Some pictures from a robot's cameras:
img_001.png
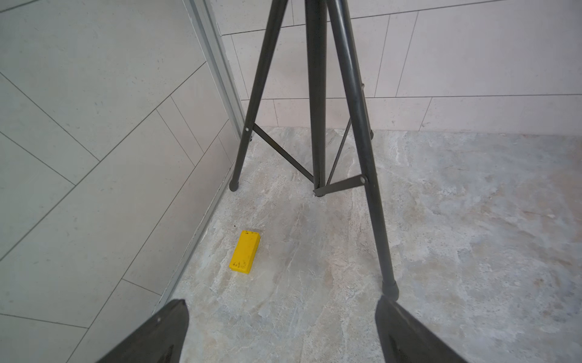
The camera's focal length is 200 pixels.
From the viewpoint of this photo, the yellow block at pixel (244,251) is 12.5 inches away.
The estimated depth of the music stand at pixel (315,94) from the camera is 9.2 inches.
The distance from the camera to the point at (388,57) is 13.6 inches.
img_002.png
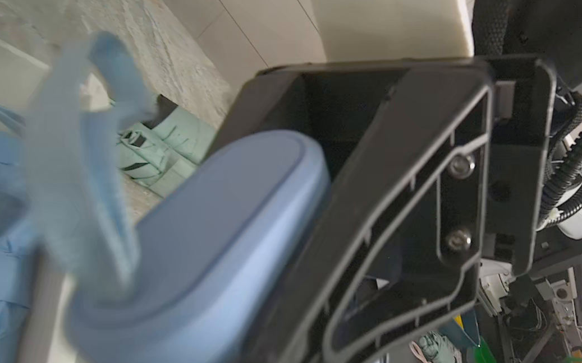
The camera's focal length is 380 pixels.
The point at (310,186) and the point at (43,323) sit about 9.8 inches from each other.
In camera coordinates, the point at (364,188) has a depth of 3.1 inches.
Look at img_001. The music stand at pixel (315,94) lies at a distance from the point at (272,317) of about 10.6 inches.
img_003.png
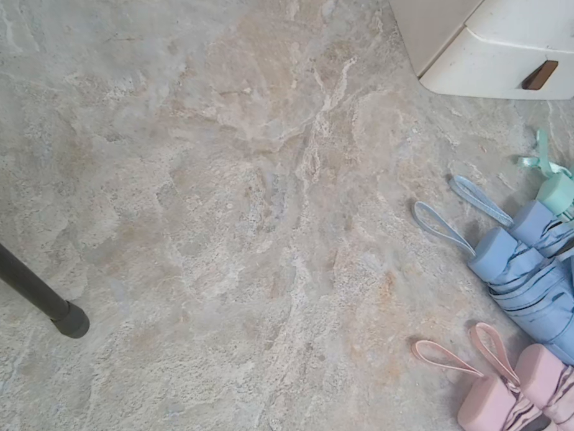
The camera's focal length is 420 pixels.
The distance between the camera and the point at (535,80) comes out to 20.5 inches.
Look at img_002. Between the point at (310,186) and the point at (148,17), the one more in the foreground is the point at (310,186).
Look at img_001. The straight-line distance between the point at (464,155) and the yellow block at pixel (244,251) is 16.4 inches.
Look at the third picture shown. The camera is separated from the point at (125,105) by 14.0 inches.
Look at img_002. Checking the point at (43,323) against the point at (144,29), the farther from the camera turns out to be the point at (144,29).
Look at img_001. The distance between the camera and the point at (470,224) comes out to 11.6 inches.
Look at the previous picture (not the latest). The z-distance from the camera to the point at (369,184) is 3.1 inches.
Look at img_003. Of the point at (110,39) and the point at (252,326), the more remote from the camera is the point at (110,39).
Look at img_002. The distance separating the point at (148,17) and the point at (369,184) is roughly 25.9 inches.
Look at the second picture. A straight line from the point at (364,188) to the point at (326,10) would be 2.9 inches long.
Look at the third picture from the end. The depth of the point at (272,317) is 10.6 inches.
